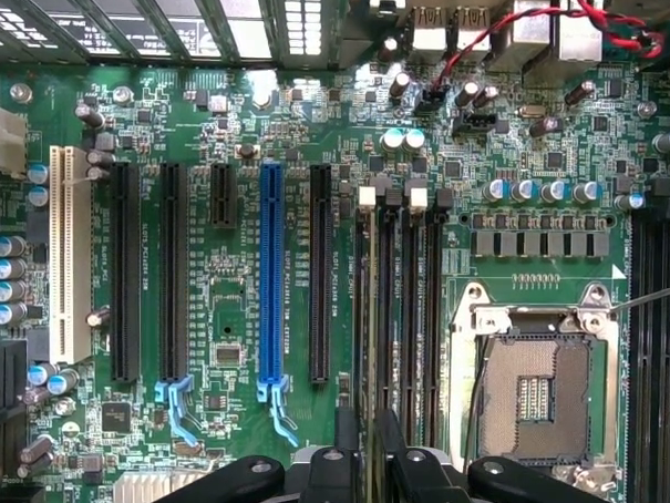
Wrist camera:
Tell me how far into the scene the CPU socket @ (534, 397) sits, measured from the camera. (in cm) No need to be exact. About 19 centimetres from the camera.
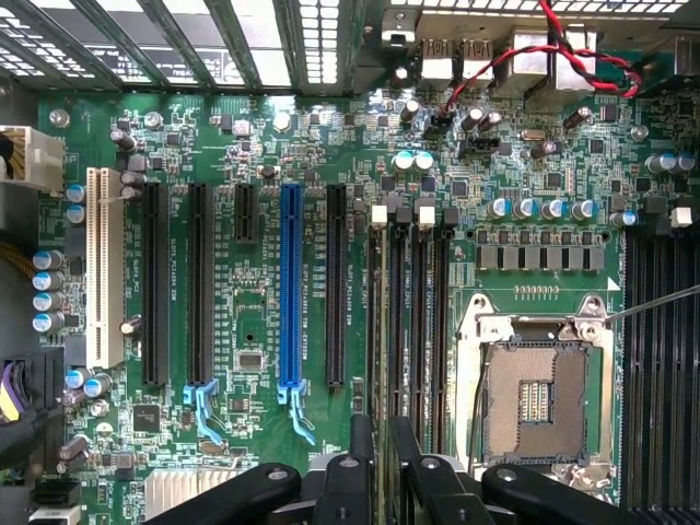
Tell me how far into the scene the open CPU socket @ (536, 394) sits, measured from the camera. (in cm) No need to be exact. About 20 centimetres from the camera.
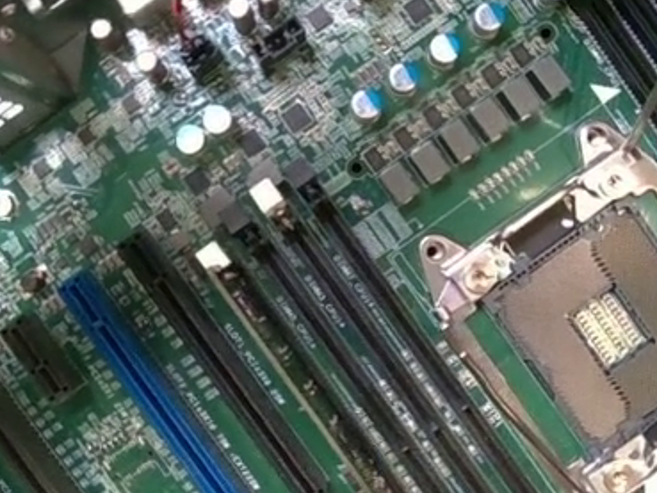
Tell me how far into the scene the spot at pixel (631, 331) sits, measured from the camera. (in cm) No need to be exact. About 20 centimetres from the camera.
